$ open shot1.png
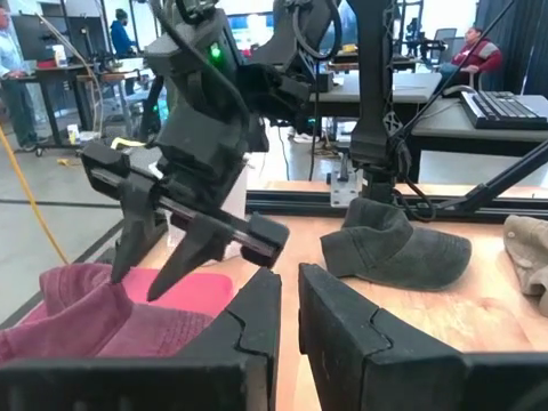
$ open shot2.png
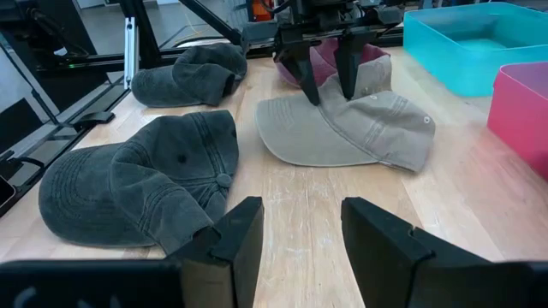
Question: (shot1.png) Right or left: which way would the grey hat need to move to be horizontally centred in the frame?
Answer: Left.

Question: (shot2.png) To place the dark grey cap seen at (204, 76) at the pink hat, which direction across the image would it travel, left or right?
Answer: Right.

